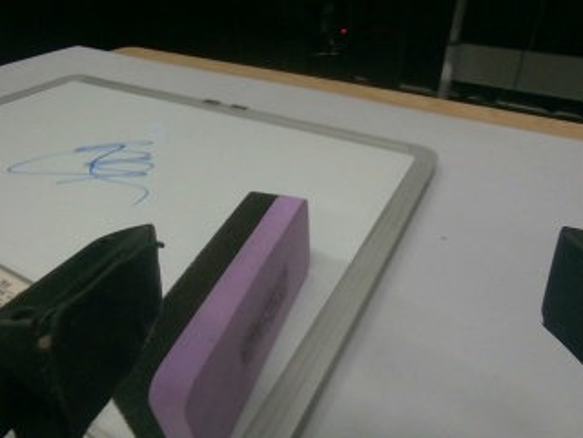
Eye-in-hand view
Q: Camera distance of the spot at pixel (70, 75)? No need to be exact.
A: 50 cm
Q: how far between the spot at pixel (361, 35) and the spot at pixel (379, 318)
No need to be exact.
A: 195 cm
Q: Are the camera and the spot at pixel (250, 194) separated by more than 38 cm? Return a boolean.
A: false
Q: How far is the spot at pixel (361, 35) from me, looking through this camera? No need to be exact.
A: 189 cm
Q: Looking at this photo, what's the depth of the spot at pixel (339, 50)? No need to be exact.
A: 200 cm
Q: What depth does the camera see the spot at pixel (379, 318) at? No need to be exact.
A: 20 cm
